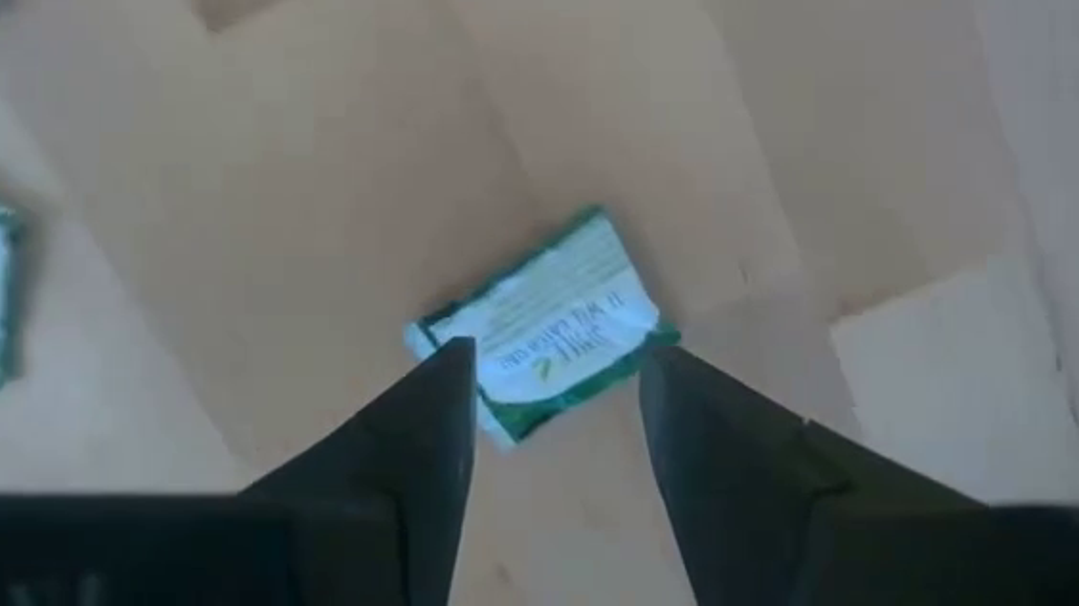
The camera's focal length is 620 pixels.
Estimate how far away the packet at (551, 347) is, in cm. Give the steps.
Real size: about 3.3 cm
Opposite edges: (505, 276), (584, 398)
Size in the image = sqrt((584 - 505)^2 + (398 - 276)^2) = 145 px
Depth = focal length * real size / size in the image = 620 * 3.3 / 145 = 14.1 cm
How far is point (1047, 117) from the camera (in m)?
0.124
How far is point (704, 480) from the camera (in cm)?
8.3
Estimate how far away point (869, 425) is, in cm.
14.3
